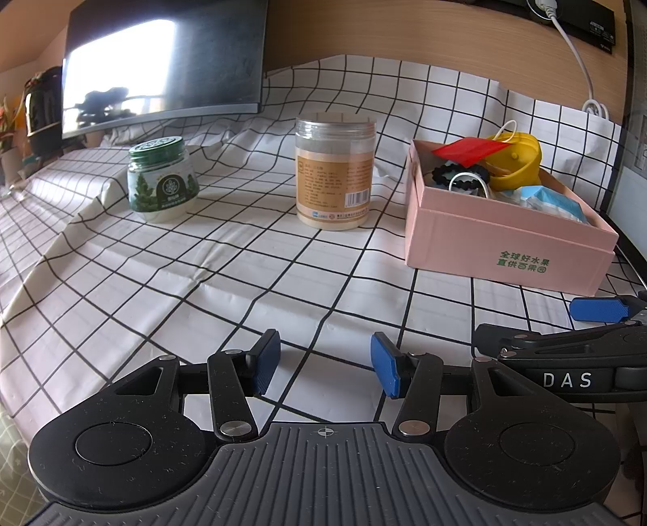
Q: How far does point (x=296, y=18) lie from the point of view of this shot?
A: The picture puts point (x=296, y=18) at a depth of 40.3 cm.
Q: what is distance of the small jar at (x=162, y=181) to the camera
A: Relative to the camera, the small jar at (x=162, y=181) sits at a depth of 25.8 cm.
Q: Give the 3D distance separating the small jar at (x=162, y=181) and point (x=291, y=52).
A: Measured in 3D, the distance from the small jar at (x=162, y=181) to point (x=291, y=52) is 37.3 cm.
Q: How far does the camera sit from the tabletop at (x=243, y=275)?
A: From where the picture was taken, the tabletop at (x=243, y=275) is about 22.1 cm away.
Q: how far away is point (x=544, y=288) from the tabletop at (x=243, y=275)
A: Measured in 3D, the distance from the tabletop at (x=243, y=275) to point (x=544, y=288) is 24.5 cm.
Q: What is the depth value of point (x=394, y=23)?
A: Point (x=394, y=23) sits 34.8 cm from the camera.
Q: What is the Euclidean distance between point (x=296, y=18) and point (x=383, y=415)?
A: The segment joining point (x=296, y=18) and point (x=383, y=415) has a length of 58.9 cm.
